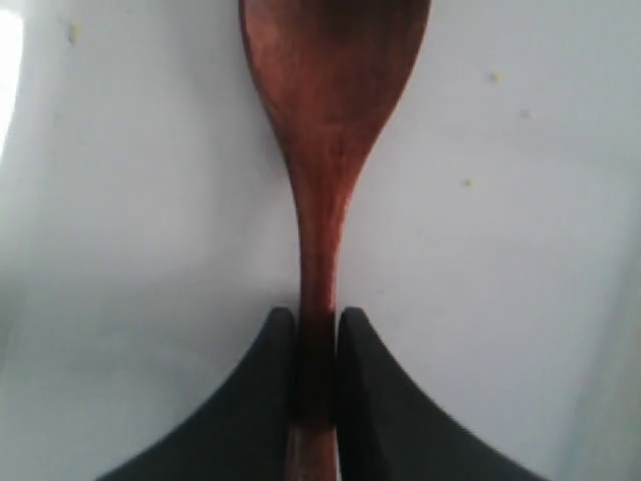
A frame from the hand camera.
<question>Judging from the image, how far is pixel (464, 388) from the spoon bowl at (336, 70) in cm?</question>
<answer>9.1 cm</answer>
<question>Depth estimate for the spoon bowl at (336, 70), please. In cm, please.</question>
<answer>10.9 cm</answer>
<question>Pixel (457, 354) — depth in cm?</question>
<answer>13.6 cm</answer>
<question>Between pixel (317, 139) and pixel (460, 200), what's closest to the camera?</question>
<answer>pixel (317, 139)</answer>
